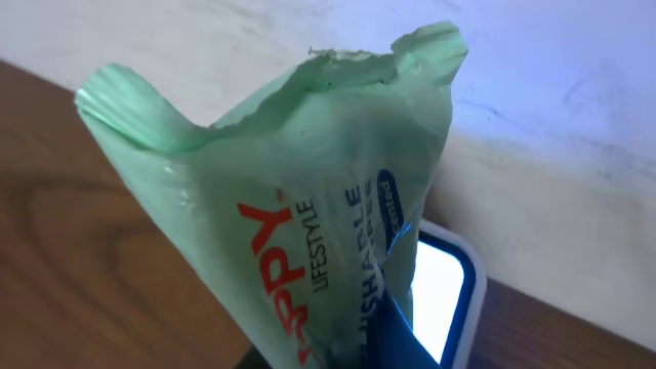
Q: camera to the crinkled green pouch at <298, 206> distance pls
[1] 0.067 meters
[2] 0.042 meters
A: 1
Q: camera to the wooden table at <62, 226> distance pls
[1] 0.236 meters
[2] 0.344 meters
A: 1
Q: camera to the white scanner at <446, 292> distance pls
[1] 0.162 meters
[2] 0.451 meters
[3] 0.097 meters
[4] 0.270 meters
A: 1
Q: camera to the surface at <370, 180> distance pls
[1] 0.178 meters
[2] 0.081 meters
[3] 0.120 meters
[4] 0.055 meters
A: 2
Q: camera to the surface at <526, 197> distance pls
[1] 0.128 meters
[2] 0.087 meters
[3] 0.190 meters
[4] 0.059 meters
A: 3
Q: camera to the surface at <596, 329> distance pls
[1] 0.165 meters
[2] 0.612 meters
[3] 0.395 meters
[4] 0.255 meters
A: 4
